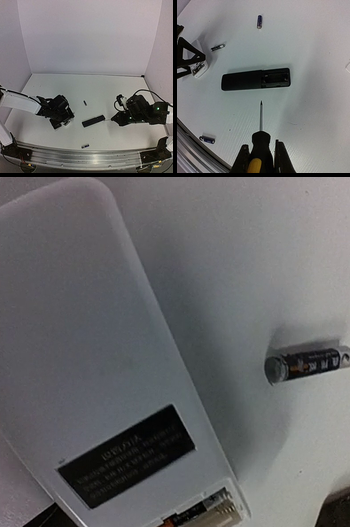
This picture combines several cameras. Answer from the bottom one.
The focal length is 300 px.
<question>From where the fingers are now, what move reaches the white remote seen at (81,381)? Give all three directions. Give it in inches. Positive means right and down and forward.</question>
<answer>[-1.1, -2.2, -0.1]</answer>
